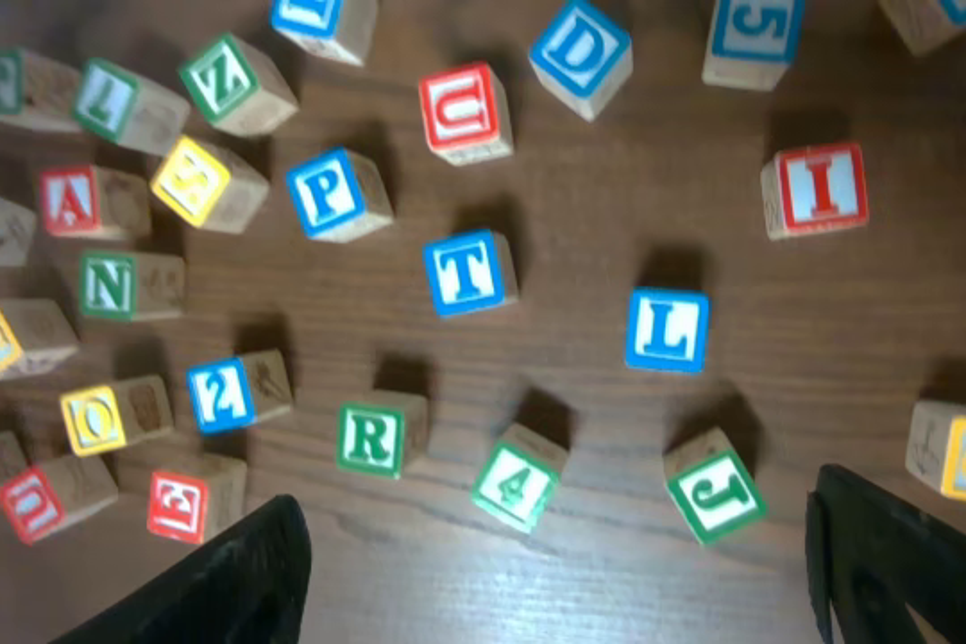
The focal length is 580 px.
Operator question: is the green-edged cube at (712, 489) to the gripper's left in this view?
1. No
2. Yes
1. No
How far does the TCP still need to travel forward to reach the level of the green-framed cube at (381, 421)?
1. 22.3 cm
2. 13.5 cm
2. 13.5 cm
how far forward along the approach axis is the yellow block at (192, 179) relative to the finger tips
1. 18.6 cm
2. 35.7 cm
1. 18.6 cm
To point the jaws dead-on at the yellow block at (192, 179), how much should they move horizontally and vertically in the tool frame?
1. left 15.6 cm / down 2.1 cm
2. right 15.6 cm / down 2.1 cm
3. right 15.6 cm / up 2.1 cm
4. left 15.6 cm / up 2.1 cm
4. left 15.6 cm / up 2.1 cm
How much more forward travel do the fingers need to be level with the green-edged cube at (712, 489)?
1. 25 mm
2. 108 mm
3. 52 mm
2. 108 mm
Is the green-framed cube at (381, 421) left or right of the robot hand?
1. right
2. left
2. left
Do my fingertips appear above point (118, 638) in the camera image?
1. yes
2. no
1. yes
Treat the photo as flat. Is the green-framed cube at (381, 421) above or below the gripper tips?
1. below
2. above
2. above
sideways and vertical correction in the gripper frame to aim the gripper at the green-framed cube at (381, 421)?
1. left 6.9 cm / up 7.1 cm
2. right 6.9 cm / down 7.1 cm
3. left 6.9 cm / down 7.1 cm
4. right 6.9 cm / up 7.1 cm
3. left 6.9 cm / down 7.1 cm
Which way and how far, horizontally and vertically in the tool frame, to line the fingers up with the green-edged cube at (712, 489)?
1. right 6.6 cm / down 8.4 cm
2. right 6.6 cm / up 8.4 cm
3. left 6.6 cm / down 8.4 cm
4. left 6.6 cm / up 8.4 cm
1. right 6.6 cm / down 8.4 cm
